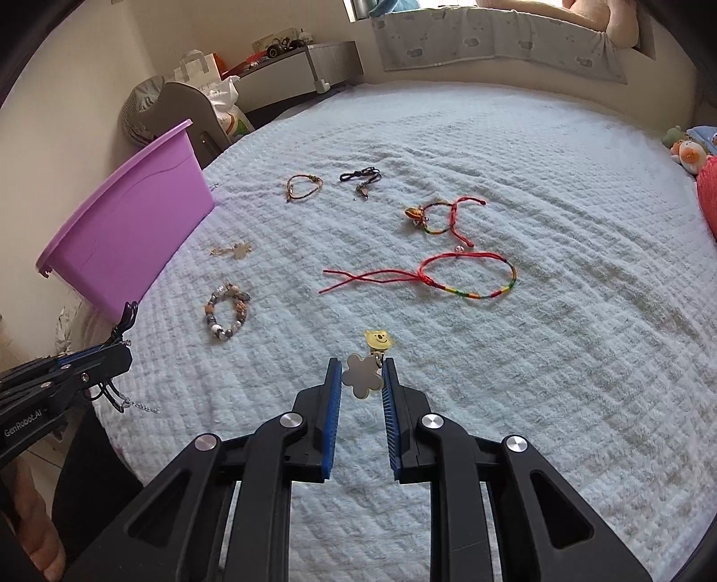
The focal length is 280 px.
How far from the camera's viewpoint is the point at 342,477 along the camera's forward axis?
155mm

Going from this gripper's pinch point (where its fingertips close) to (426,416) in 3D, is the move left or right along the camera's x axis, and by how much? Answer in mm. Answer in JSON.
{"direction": "right", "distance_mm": 19}

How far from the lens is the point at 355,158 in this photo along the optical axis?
0.434 m

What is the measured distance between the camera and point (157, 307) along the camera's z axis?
0.310 meters

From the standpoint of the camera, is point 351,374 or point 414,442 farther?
point 351,374

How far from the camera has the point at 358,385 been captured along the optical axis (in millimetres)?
116

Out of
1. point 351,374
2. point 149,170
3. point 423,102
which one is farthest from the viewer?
point 423,102

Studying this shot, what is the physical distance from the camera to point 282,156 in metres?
0.537

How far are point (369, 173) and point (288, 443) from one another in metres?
0.395

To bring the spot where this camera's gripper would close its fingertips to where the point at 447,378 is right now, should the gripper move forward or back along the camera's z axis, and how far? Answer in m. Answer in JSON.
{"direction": "forward", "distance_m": 0.051}

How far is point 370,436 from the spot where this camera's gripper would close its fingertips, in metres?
0.064

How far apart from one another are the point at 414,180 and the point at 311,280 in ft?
0.667

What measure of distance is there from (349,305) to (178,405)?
7.62 inches

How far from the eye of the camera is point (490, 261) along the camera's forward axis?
233 millimetres

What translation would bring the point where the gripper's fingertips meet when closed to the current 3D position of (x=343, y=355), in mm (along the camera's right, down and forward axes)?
(-13, 1, 79)

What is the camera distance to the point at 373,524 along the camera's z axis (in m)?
0.132

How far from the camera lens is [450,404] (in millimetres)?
169

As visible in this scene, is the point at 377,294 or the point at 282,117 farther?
the point at 282,117

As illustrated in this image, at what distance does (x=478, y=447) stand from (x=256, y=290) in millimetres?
263

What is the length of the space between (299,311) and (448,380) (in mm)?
143

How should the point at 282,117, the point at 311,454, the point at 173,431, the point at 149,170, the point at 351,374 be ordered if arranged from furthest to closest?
the point at 282,117 → the point at 149,170 → the point at 173,431 → the point at 351,374 → the point at 311,454

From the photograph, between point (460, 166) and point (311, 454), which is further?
point (460, 166)

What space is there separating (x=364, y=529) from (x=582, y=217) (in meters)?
0.382

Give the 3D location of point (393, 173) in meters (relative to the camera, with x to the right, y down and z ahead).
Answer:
(0.050, -0.195, 0.371)

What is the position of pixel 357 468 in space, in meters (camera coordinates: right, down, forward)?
(-0.001, 0.105, 0.156)

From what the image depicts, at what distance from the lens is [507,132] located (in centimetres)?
41.8

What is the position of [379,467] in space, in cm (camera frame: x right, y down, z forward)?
(1.3, 10.3, 15.5)
